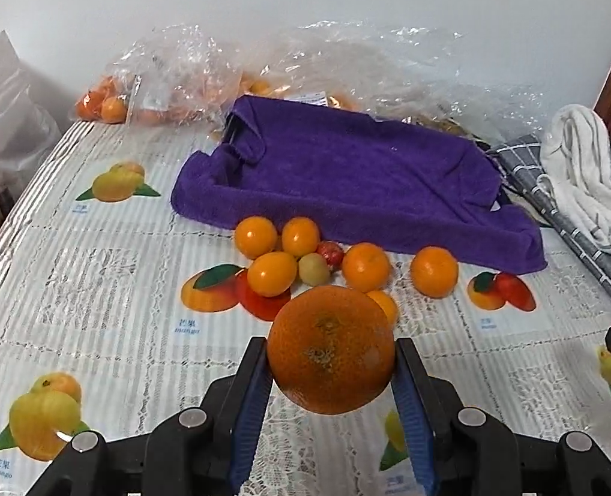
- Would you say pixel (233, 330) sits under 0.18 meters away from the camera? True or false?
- false
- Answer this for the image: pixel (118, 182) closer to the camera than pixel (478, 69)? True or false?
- true
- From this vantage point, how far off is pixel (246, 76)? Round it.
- 0.45 meters
